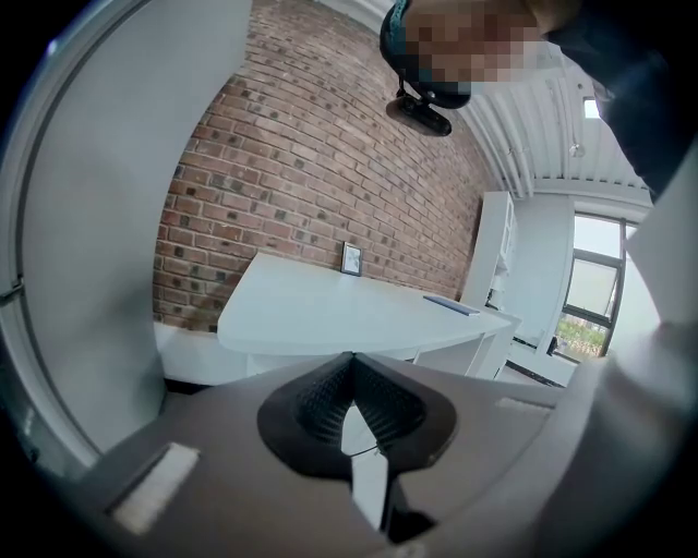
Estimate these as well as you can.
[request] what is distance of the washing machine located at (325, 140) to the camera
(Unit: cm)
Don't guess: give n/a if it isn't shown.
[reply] n/a
[request] Compute the depth of the spot at (327, 131) in camera coordinates. (Unit: cm)
[reply] 59.7
[request] Point to a brick wall, then give the depth in cm. Don't guess: give n/a if it isn't shown.
[reply] (305, 164), 59.7cm
[request] Which lies at the greater depth: the white table located at (326, 305) or the spot at (243, 313)? Don't guess: give n/a if it isn't shown.
[reply] white table located at (326, 305)
[request] closer one? the spot at (229, 352) / the spot at (398, 166)
[reply] spot at (229, 352)
